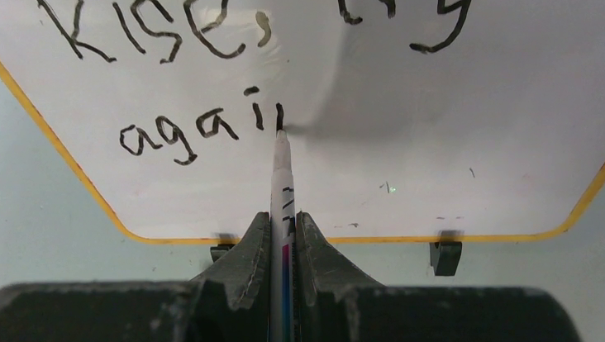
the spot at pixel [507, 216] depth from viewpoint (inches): 8.5
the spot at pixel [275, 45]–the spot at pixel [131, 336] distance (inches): 5.4
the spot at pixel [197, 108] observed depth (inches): 6.8
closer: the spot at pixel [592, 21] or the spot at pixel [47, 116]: spot at pixel [592, 21]
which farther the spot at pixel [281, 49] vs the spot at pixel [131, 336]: spot at pixel [281, 49]
